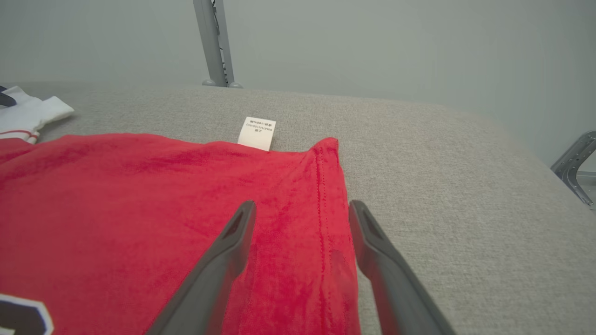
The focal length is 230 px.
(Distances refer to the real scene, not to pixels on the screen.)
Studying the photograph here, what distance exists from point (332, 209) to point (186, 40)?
1.971 feet

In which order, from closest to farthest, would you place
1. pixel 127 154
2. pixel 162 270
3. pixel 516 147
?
pixel 162 270, pixel 127 154, pixel 516 147

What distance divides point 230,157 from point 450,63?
57.6cm

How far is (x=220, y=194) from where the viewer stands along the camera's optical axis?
150 millimetres

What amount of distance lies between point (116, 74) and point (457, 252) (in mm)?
815

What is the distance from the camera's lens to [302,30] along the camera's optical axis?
1.619 ft

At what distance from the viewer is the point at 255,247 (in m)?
0.127

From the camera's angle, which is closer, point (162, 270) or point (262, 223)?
point (162, 270)

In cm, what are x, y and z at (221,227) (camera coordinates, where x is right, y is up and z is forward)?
(-4.4, -2.4, 13.3)

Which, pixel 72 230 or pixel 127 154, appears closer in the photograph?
pixel 72 230

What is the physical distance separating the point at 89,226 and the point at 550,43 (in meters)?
0.798

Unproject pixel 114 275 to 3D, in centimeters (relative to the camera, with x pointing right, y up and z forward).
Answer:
(-8.9, -4.3, 10.9)

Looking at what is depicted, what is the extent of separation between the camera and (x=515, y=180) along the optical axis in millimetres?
199

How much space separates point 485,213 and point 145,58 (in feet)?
2.437

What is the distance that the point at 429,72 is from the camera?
1.730 feet

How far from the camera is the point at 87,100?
0.795ft

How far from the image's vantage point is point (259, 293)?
111mm

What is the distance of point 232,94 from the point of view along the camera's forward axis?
27.8 centimetres

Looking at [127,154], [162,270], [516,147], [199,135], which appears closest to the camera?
[162,270]

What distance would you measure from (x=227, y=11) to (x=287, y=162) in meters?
0.490

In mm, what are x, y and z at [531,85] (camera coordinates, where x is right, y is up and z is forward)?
(546, 238, 514)

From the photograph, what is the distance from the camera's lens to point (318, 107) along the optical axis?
0.876ft

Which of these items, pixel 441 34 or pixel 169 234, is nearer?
pixel 169 234
